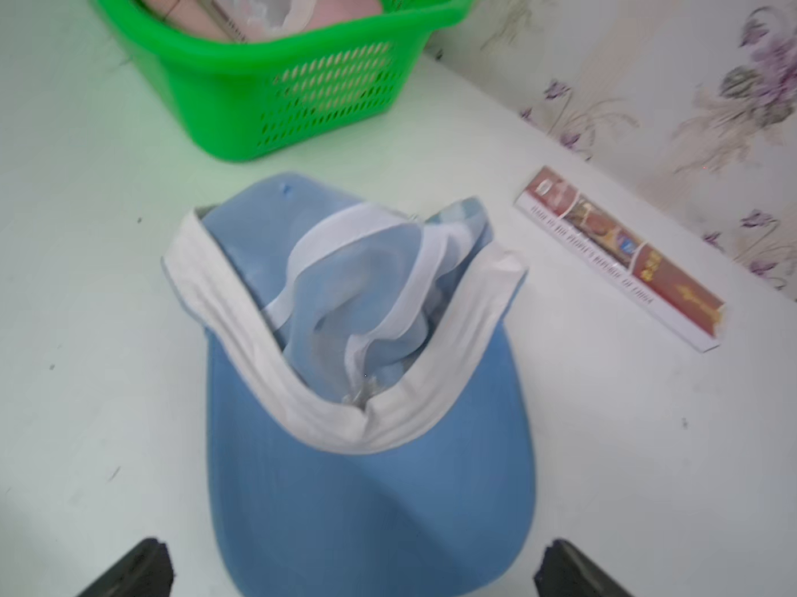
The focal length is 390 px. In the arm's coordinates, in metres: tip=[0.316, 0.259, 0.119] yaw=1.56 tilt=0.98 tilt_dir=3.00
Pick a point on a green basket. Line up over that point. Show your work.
Green basket: at (253, 98)
Where the gripper would land: (303, 561)
Offset right in the picture ≈ -0.054 m
Offset up in the picture ≈ 0.234 m
Picture right, in the arm's axes = (cos(yaw), sin(yaw)) = (cos(1.56), sin(1.56)) = (0.011, 1.000)
Picture up, in the arm's axes = (-sin(yaw), cos(yaw)) = (-1.000, 0.011)
Move = offset right * picture right + offset up * picture up = -0.054 * (0.011, 1.000) + 0.234 * (-1.000, 0.011) = (-0.235, -0.051) m
Target = tip + move = (0.316, 0.259) + (-0.235, -0.051) = (0.081, 0.208) m
Length of the move = sqrt((-0.235)^2 + (-0.051)^2) = 0.240 m
Lined up before moving (within 0.02 m)? 0.240 >= 0.02, so no
